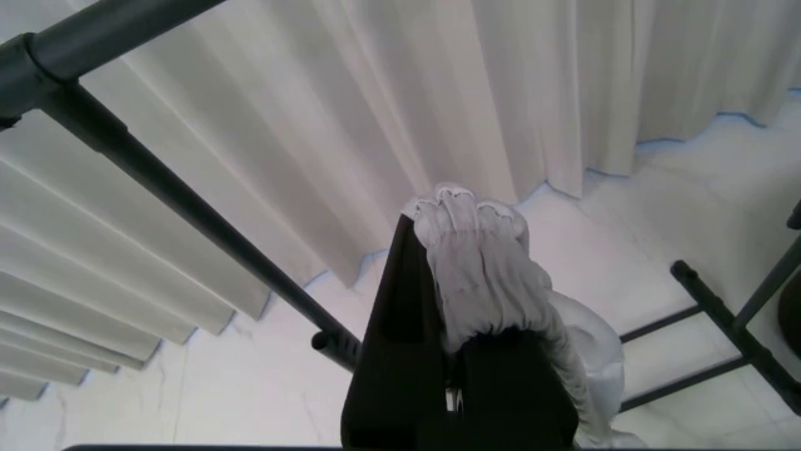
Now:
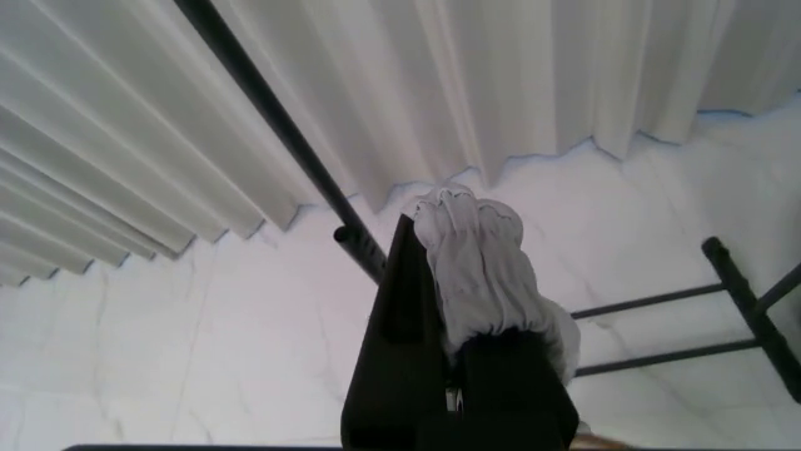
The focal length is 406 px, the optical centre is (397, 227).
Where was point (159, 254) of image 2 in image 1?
[123, 367]
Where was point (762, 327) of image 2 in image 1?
[746, 343]
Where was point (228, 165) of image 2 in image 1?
[190, 263]
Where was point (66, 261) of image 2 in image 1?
[19, 389]
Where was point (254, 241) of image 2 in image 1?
[227, 334]
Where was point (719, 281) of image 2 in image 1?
[694, 303]
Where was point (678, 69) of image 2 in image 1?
[611, 110]
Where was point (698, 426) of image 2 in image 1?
out of view
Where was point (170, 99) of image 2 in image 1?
[122, 207]
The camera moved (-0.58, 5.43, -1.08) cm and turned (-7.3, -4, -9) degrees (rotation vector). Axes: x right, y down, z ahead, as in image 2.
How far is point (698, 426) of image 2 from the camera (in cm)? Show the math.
Same point in image 1: out of view, so can't triangulate
Depth by eye: about 90.0 cm
